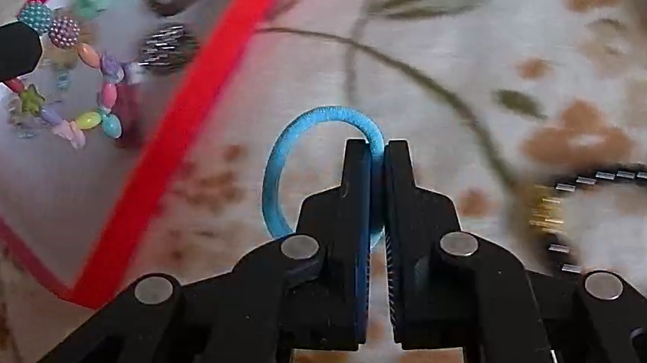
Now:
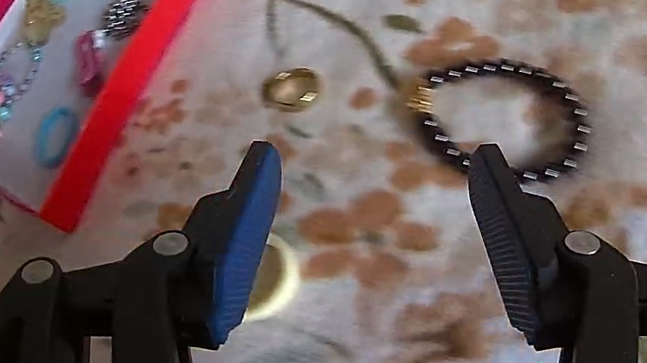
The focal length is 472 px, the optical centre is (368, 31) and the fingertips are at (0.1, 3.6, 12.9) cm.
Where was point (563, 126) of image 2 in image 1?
out of view
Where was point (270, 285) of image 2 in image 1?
out of view
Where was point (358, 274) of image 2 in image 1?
out of view
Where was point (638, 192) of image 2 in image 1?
out of view
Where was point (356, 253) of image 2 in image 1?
out of view
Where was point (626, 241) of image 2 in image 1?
out of view
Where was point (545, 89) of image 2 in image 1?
out of view
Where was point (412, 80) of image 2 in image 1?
[534, 185]
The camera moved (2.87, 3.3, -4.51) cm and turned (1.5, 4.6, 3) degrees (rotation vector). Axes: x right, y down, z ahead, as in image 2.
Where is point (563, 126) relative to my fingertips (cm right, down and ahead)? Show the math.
In image 1: out of view, so can't triangulate
Depth ≈ 16.2 cm
Right of the camera ≈ 7.2 cm
Down from the camera ≈ 3.5 cm
From the fingertips = (right, down, depth) − fingertips = (7.2, 3.5, 16.2) − (0.1, 3.6, 12.9) = (7.1, -0.1, 3.3) cm
Between the fingers? no
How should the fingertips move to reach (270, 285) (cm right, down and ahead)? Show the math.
In image 1: out of view, so can't triangulate
Depth ≈ 14.3 cm
Right of the camera ≈ -3.4 cm
Down from the camera ≈ 8.8 cm
From the fingertips = (right, down, depth) − fingertips = (-3.4, 8.8, 14.3) − (0.1, 3.6, 12.9) = (-3.5, 5.2, 1.4) cm
Between the fingers? no
